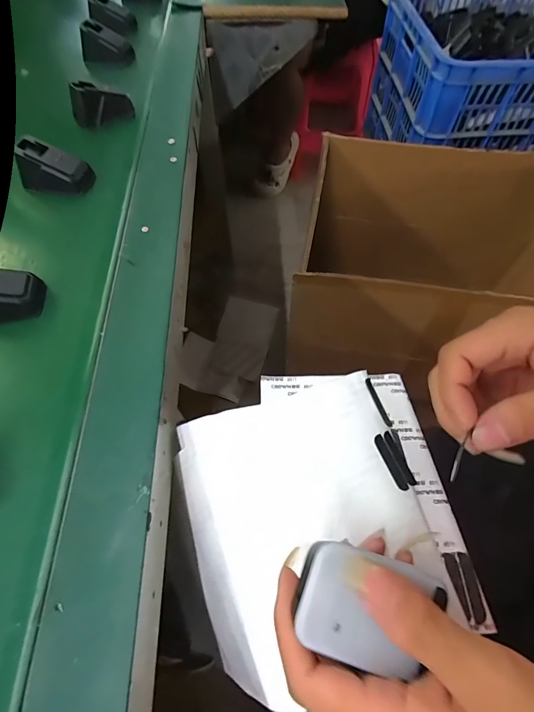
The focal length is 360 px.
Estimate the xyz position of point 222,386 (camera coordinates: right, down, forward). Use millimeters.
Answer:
(-128, 87, 1045)

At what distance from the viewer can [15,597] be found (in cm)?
21.0

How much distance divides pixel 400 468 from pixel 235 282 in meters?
1.043

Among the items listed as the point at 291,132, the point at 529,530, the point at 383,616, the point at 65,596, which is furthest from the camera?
the point at 291,132

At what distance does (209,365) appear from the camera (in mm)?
1076

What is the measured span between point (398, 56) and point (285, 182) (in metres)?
0.708

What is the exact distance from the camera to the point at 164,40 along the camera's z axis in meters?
0.580

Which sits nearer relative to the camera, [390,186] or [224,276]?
[390,186]

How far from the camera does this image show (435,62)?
58.3 cm

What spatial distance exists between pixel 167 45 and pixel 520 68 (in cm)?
55.1

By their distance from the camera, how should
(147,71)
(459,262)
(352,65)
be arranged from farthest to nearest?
(352,65) → (459,262) → (147,71)

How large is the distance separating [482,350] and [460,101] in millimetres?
626

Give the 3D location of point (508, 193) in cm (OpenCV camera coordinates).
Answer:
(44.8, -30.0, 67.1)

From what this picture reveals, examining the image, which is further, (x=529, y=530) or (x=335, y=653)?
(x=529, y=530)

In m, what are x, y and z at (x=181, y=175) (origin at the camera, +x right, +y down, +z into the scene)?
(-0.094, -0.197, 0.396)

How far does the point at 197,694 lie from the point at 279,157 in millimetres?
1507

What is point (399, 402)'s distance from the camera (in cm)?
27.8

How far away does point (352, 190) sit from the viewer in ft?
2.470

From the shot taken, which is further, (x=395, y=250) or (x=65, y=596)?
(x=395, y=250)

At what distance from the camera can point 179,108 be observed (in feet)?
1.576

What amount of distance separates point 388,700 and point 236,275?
1.151 meters

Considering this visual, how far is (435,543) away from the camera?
0.232 metres

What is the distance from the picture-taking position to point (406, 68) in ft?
2.396
